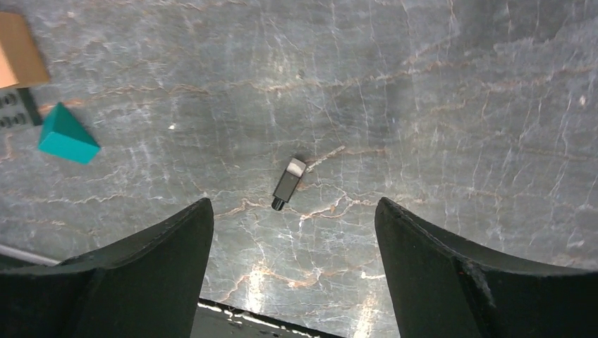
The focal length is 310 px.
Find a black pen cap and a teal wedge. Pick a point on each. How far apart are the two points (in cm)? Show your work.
Black pen cap: at (289, 182), depth: about 21.6 cm
Teal wedge: at (67, 136), depth: about 23.4 cm
Difference across the image: about 17.7 cm
Depth difference = 23.4 - 21.6 = 1.8 cm
Distance = sqrt(difference across the image^2 + depth difference^2) = sqrt(17.7^2 + 1.8^2) = 17.8 cm
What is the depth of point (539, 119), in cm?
18.3
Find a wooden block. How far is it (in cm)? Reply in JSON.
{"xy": [17, 49], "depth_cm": 22.3}
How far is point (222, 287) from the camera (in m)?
0.275
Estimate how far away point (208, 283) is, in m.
0.277
